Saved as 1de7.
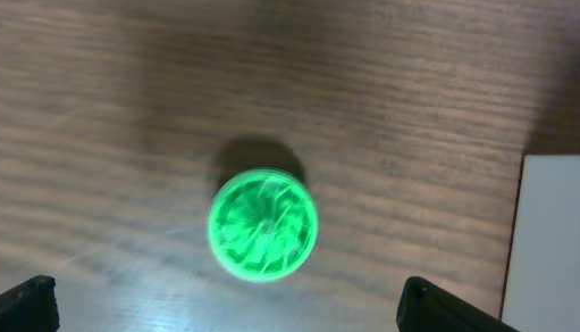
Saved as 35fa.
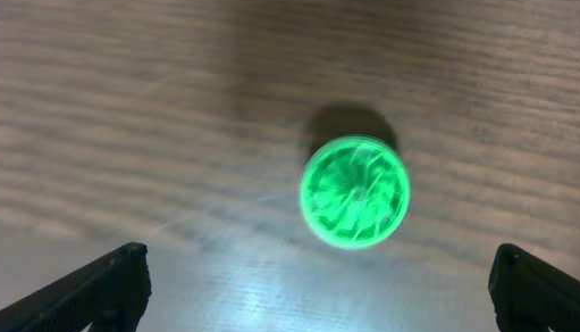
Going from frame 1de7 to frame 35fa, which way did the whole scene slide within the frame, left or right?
right

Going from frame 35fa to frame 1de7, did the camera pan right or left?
right

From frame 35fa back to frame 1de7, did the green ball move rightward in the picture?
no

